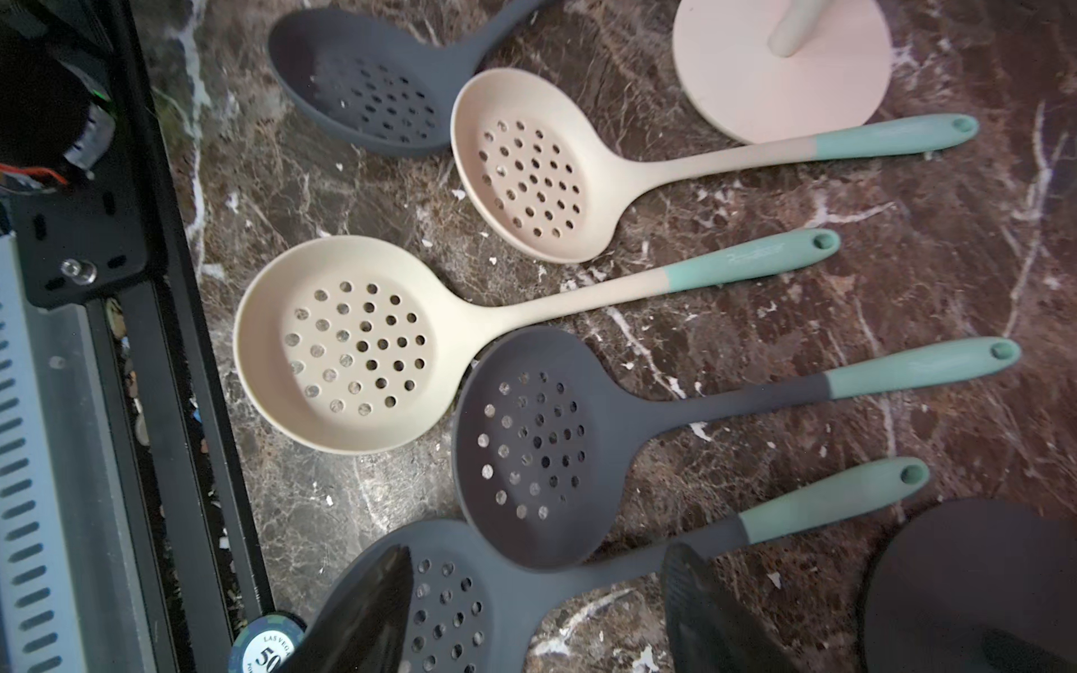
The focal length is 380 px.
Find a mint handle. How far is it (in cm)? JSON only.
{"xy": [869, 487], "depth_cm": 19.7}
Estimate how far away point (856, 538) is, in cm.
20.5
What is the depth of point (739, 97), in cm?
23.7
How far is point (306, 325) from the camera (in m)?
0.18
